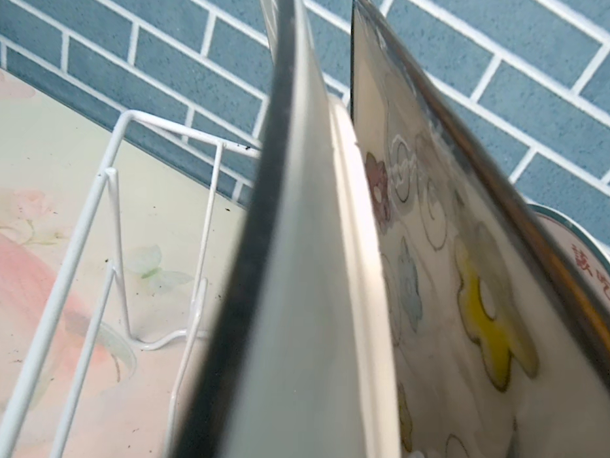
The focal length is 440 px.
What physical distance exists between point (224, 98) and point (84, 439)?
0.283m

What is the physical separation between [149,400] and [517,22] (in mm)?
342

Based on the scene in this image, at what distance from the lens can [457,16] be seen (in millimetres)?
327

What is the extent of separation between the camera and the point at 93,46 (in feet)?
1.460

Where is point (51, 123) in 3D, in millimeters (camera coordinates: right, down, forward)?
(-211, -82, 419)

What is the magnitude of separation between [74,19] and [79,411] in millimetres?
337

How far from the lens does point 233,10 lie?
385 millimetres

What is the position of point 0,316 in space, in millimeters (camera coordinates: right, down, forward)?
(-167, 47, 273)

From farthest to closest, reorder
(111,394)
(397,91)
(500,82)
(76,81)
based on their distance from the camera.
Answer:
1. (76,81)
2. (500,82)
3. (111,394)
4. (397,91)

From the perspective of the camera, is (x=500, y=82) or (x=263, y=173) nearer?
(x=263, y=173)

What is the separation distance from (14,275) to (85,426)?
0.350 feet

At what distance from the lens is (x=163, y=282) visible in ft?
1.087

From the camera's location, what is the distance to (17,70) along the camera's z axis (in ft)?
1.596

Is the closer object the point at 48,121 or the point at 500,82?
the point at 500,82

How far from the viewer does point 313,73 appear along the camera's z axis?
3.29 inches

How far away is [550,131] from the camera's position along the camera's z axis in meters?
0.335

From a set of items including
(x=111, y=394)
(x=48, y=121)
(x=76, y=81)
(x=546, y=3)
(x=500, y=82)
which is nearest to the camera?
(x=111, y=394)

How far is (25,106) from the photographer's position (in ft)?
1.387

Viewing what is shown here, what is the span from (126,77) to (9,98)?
93mm

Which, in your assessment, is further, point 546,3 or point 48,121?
point 48,121

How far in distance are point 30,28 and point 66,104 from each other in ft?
0.212

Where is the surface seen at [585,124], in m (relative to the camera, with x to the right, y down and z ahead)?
(0.222, -0.077, 0.324)

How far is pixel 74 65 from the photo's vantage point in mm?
461
